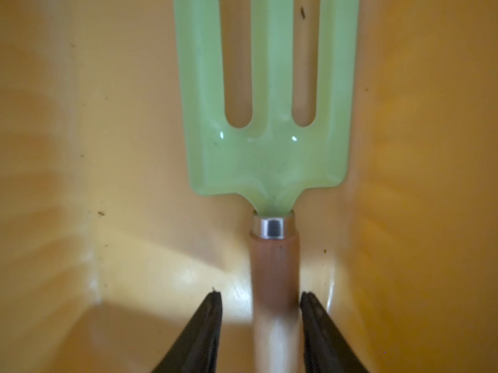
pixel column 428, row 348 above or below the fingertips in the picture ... below
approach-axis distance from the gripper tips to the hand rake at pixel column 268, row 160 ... 22 millimetres
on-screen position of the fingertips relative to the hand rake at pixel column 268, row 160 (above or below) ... below
